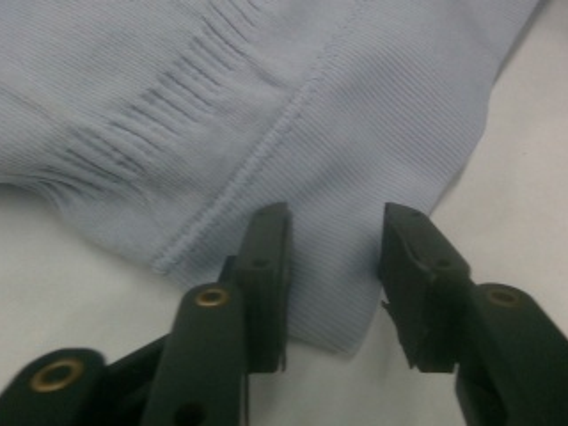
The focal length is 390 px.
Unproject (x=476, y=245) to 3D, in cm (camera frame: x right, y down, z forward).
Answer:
(6.6, 1.1, 12.9)

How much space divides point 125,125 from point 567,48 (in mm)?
215

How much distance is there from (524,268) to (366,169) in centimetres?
7.2

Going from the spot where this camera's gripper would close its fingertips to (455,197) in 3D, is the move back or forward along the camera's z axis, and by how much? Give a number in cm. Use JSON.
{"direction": "forward", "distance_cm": 2.4}

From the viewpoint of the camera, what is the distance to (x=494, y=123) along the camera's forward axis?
15.7 centimetres

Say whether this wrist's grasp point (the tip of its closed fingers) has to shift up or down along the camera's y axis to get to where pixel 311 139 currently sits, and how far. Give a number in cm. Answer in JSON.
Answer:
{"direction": "up", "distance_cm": 2.6}

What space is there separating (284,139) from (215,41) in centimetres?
2.9

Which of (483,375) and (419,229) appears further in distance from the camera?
(419,229)

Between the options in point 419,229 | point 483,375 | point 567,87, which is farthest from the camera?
point 567,87

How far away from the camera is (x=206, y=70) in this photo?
0.092 metres

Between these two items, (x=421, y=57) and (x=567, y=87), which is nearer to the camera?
(x=421, y=57)

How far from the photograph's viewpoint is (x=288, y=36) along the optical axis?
0.329 ft

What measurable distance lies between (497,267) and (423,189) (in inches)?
1.67

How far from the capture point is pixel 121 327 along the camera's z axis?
103 mm

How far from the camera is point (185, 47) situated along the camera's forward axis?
0.300 ft

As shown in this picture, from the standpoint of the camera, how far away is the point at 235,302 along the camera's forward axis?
0.068m

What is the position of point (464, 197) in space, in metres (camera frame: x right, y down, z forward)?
(0.065, -0.005, 0.137)

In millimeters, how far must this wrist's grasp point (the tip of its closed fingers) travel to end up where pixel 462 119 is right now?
59

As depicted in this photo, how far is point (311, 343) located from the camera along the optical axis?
0.352 ft

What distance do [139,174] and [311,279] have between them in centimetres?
4.6

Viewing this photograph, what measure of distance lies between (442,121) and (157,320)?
0.333 feet

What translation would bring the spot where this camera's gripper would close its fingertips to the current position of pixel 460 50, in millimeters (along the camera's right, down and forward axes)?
(48, -65, 19)

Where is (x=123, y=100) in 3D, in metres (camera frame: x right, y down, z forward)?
(-0.036, -0.025, 0.088)

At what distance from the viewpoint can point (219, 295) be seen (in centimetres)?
7.2

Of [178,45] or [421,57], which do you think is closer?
[178,45]

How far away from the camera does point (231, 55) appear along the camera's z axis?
9.4cm

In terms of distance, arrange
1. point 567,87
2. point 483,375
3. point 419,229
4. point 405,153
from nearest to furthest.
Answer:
point 483,375 < point 419,229 < point 405,153 < point 567,87
